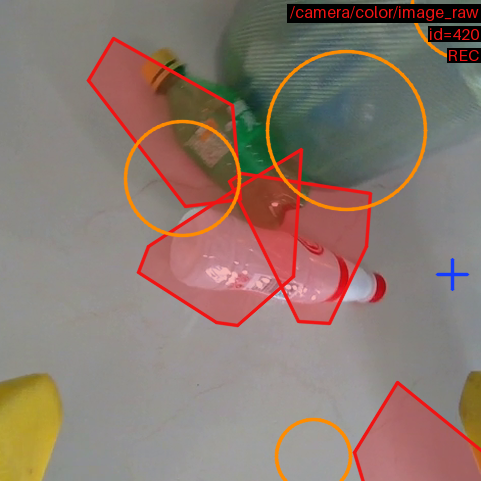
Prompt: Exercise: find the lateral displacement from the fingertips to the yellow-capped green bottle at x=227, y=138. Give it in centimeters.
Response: 2.2 centimeters left

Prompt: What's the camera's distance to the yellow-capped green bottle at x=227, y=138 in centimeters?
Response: around 29.5 centimeters

